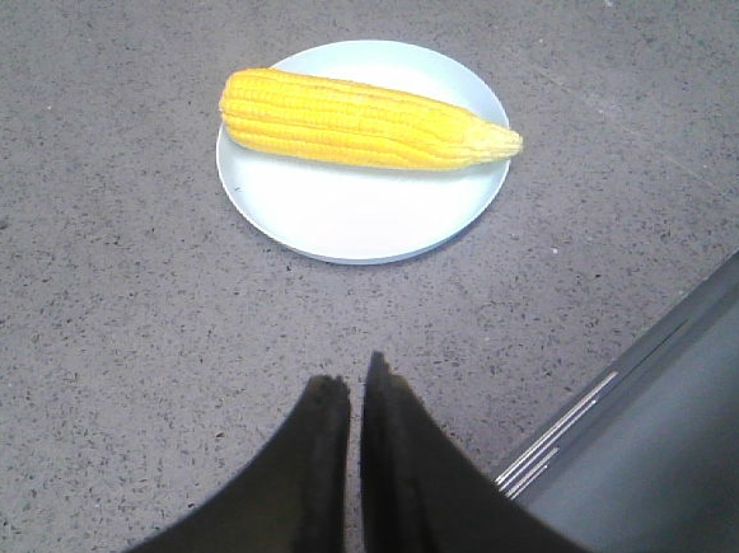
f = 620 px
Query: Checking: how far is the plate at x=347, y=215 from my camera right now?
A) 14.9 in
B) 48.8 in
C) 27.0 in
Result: A
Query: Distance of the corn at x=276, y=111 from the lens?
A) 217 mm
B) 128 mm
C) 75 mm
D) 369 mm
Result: D
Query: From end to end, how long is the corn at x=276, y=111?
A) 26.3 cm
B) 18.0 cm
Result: B
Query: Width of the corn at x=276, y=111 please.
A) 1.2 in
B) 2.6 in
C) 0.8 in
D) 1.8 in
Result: D
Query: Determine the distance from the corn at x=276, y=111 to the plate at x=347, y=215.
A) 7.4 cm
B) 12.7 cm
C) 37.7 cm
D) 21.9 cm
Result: A
